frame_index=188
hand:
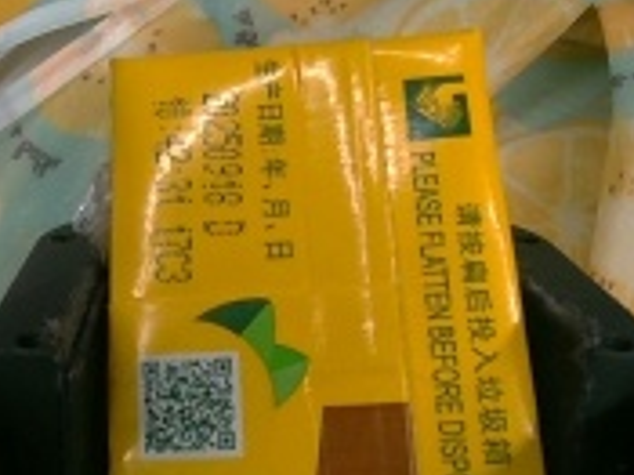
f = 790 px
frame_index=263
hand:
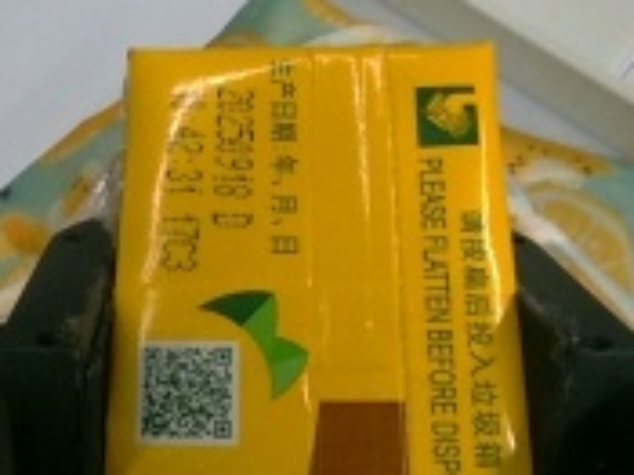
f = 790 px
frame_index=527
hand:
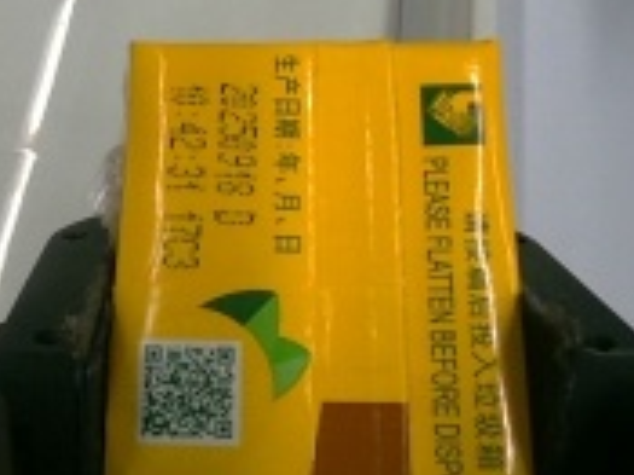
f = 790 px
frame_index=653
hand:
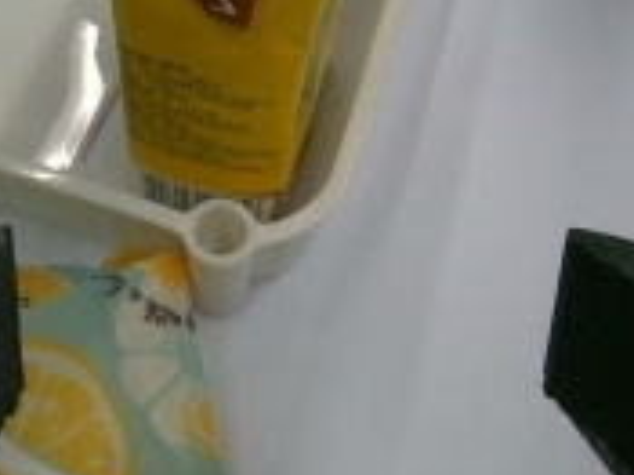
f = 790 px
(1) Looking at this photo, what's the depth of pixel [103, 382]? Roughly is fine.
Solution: 17 cm
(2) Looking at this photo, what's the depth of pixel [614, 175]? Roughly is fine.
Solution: 25 cm
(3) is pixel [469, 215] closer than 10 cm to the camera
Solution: no
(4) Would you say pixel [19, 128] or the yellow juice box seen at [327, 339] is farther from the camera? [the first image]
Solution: pixel [19, 128]
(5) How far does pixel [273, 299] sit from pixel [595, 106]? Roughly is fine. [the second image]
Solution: 22 cm
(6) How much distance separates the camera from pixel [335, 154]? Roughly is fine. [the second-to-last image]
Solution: 9 cm
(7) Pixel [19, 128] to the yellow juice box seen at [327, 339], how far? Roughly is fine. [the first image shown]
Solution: 13 cm
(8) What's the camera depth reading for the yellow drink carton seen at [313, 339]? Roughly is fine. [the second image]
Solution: 8 cm
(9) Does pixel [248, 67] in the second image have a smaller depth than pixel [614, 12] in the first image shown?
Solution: yes
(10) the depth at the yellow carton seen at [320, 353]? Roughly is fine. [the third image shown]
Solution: 8 cm
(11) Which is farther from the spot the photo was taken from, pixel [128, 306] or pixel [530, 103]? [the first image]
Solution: pixel [530, 103]
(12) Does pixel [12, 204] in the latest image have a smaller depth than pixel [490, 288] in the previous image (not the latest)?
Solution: no
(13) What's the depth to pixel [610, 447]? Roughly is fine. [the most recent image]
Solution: 9 cm
